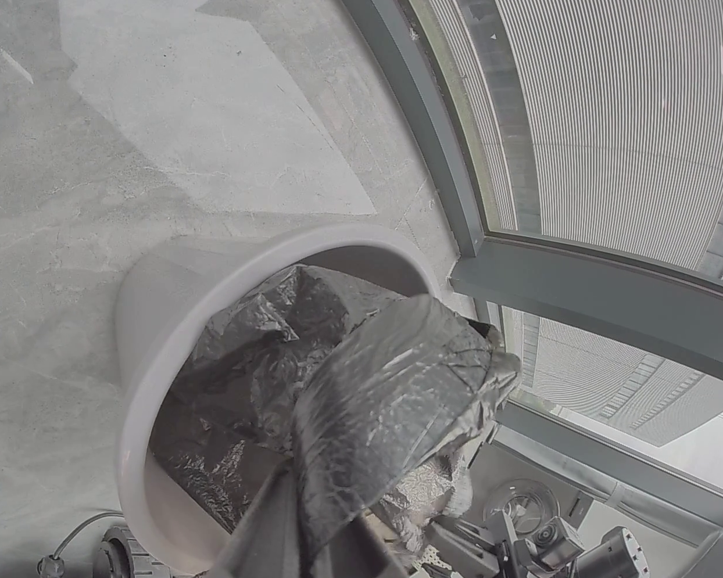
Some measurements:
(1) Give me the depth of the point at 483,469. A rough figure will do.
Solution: approx. 1.77 m
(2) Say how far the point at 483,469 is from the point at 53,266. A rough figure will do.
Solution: approx. 2.27 m
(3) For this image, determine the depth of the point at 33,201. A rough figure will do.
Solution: approx. 0.16 m
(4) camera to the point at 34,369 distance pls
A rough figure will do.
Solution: approx. 0.18 m
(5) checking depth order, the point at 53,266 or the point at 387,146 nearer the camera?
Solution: the point at 53,266
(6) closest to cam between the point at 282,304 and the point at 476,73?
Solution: the point at 282,304
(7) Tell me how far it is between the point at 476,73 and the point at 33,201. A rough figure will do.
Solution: approx. 0.63 m
